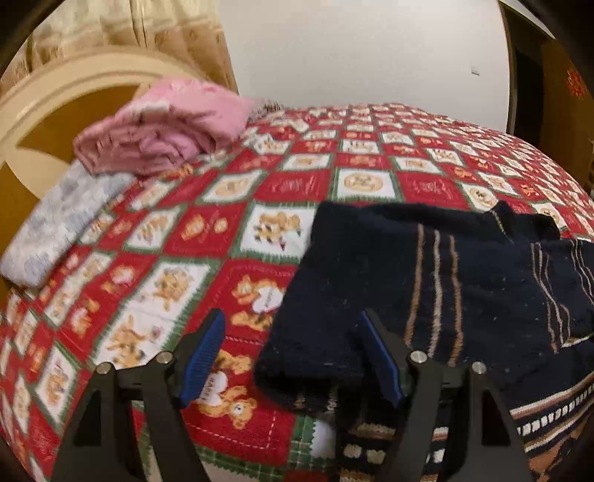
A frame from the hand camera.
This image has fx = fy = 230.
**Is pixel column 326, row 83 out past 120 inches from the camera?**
nope

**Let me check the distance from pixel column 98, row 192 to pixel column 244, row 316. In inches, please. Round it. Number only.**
21

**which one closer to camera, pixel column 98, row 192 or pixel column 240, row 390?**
pixel column 240, row 390

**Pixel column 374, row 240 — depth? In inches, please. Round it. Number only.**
7

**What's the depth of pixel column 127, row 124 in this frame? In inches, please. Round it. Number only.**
15

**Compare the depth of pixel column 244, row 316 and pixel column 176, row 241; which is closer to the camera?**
pixel column 244, row 316

